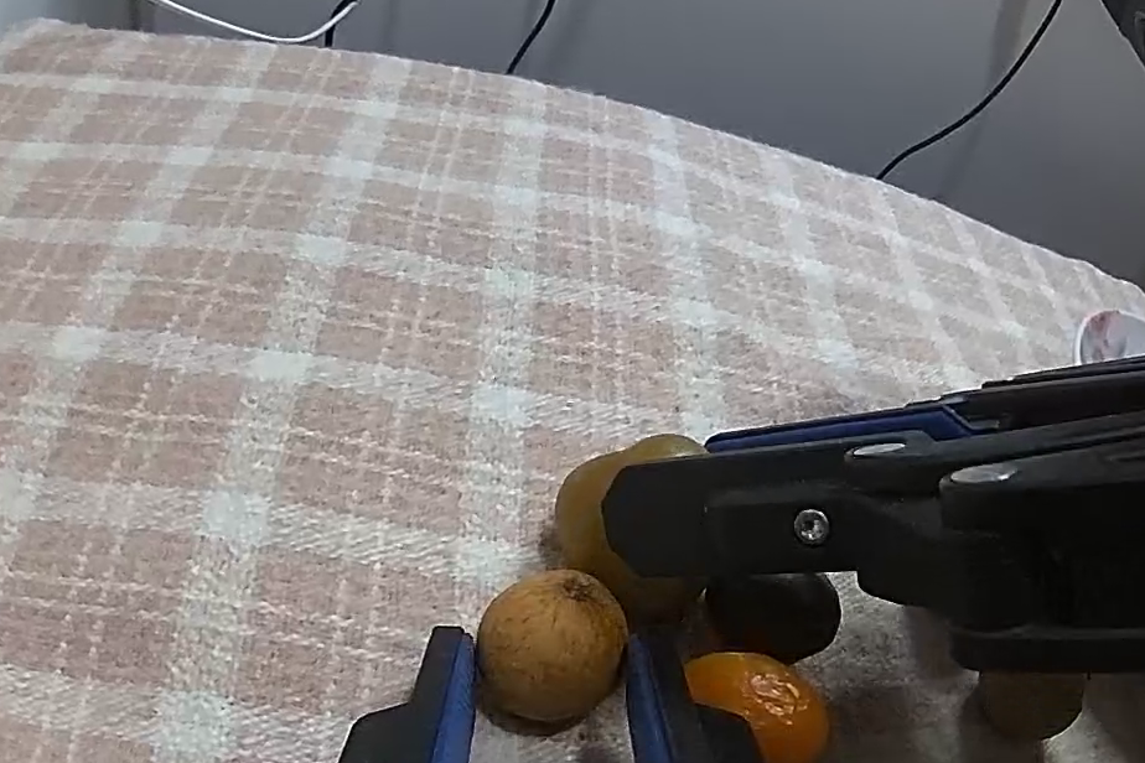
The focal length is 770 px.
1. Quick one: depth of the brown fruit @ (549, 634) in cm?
11.5
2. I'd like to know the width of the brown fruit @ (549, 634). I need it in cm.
2.3
